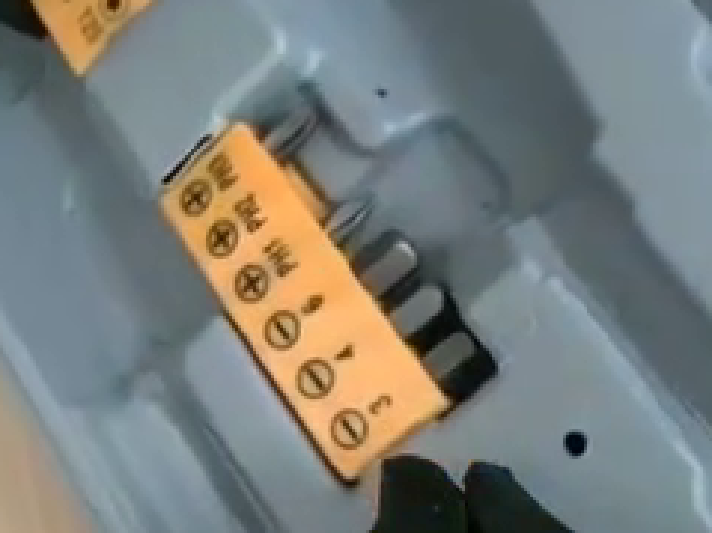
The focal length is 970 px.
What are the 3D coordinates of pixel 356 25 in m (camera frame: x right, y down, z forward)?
(0.000, -0.035, 0.146)

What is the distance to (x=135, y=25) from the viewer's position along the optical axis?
15.1cm

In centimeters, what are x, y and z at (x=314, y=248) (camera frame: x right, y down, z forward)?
(-0.6, -0.2, 13.5)

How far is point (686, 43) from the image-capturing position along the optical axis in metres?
0.116

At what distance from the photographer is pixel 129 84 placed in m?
0.150

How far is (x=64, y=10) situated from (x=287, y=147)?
44 millimetres

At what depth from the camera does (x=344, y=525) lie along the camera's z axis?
0.423 feet

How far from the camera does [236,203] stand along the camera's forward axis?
0.141m

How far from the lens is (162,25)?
150 millimetres

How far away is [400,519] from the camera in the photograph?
3.39 inches

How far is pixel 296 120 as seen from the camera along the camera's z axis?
14.5 cm

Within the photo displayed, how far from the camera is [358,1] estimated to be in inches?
5.78

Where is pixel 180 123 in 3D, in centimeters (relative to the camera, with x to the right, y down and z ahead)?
(-2.6, -2.1, 14.6)
